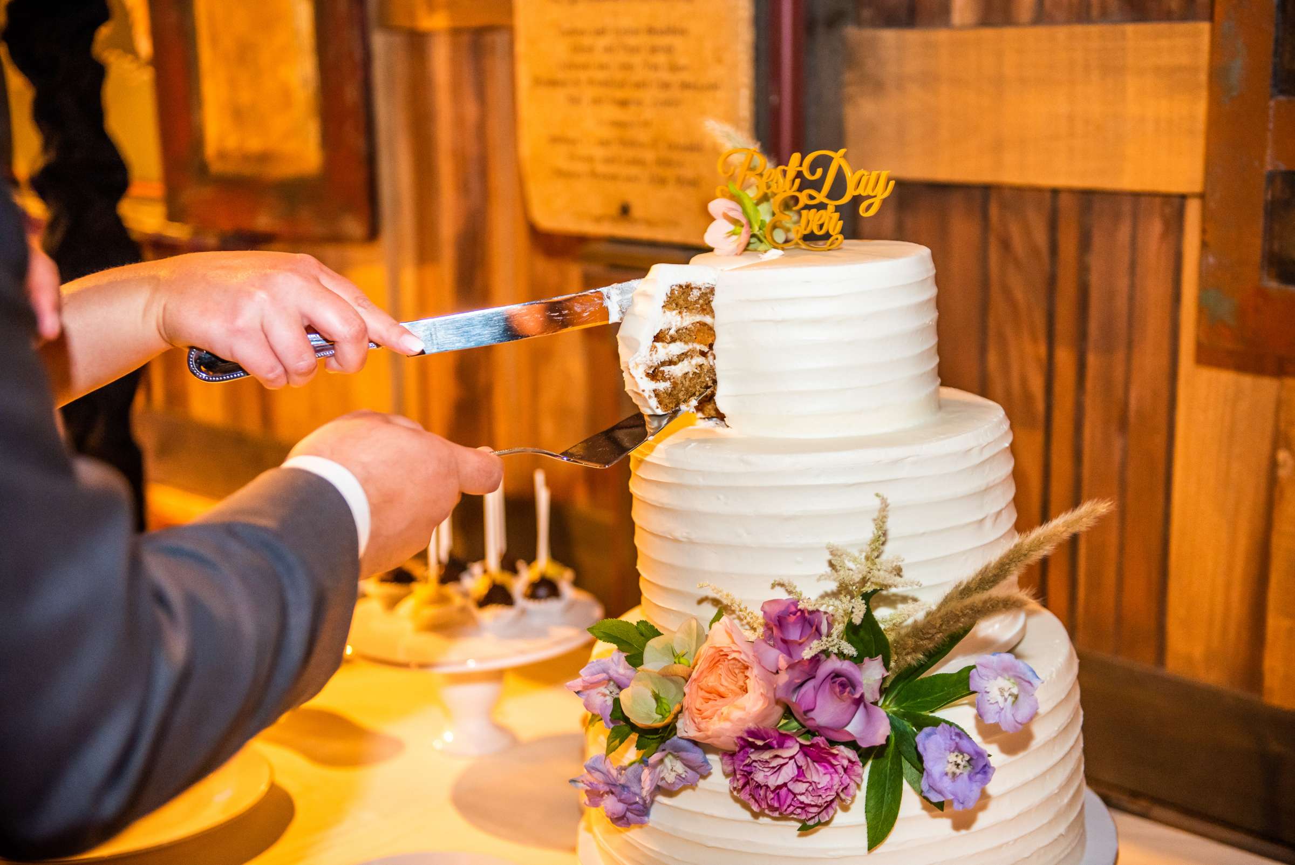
<question>Tell me if the cut slice of cake at [671, 342] is wider than 0.1 m.</question>
<answer>No</answer>
<question>Before I go further, how long is the floral arrangement on cake at [812, 691] (meters)? A rough figure will do.</question>
<answer>0.4 m</answer>
<question>Which is the closer of the two, the pedestal cake stand at [471, 659] or the cut slice of cake at [671, 342]?</question>
<answer>The cut slice of cake</answer>
